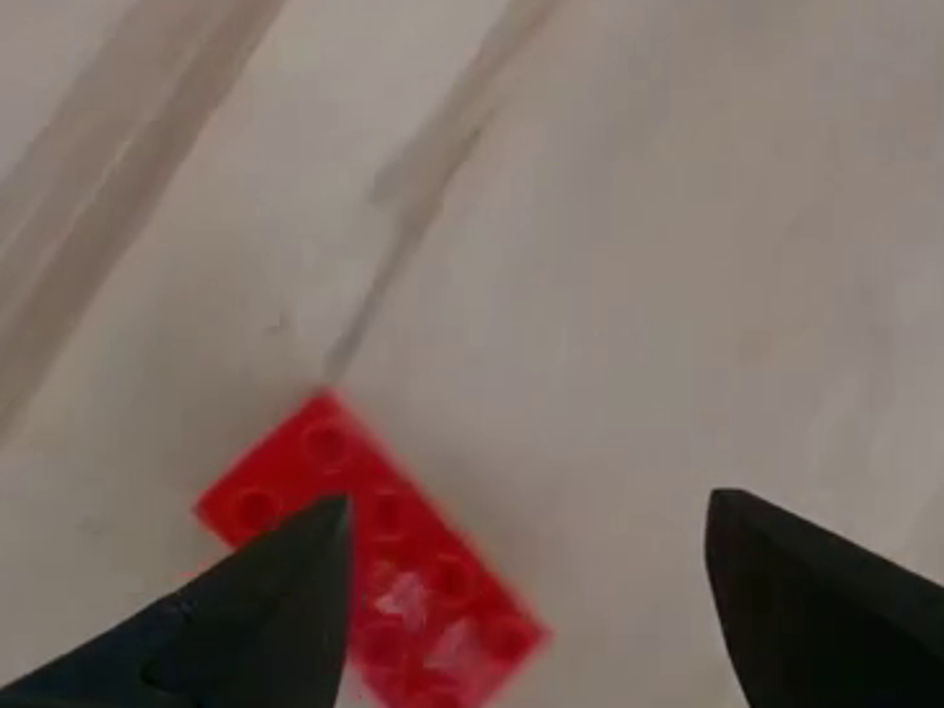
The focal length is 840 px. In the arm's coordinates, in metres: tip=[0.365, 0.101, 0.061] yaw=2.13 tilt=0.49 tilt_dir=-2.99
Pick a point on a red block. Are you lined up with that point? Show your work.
Red block: at (380, 568)
Going straight down, the gripper lands at: (437, 500)
Offset right in the picture ≈ -0.014 m
Offset up in the picture ≈ -0.010 m
Picture right, in the arm's axes = (cos(yaw), sin(yaw)) = (cos(2.13), sin(2.13)) = (-0.531, 0.848)
Picture up, in the arm's axes = (-sin(yaw), cos(yaw)) = (-0.848, -0.531)
Move = offset right × picture right + offset up × picture up = -0.014 × (-0.531, 0.848) + (-0.010) × (-0.848, -0.531) = (0.016, -0.007) m
Target = tip + move = (0.365, 0.101) + (0.016, -0.007) = (0.381, 0.094) m
Length of the move = √(0.016² + (-0.007)²) = 0.017 m
Lined up (within 0.02 m)? 0.017 < 0.02, so yes
